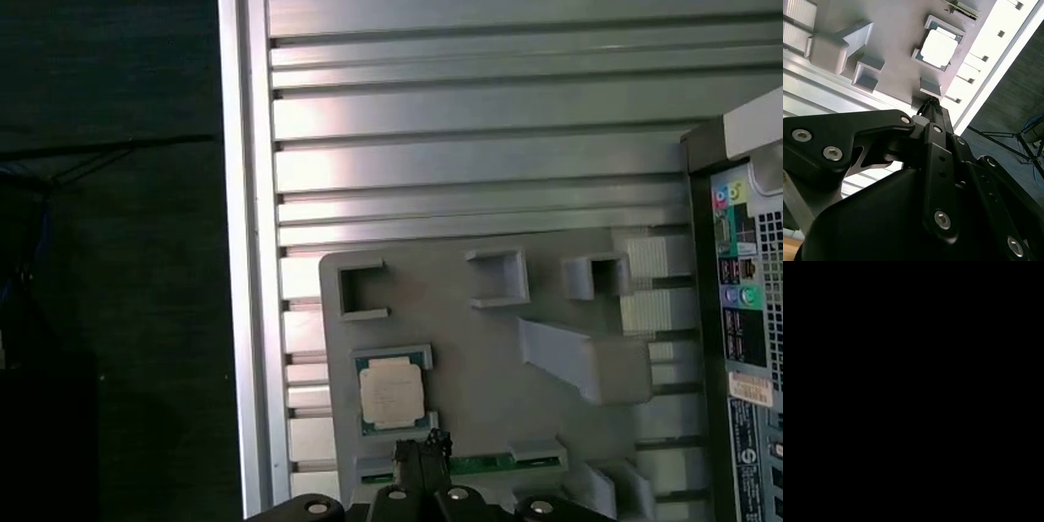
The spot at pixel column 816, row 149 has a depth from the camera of 7.6 centimetres.
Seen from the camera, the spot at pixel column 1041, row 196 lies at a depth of 168.9 centimetres.
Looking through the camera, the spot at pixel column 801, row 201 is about 7.2 centimetres away.
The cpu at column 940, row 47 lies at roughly 29.8 centimetres from the camera.
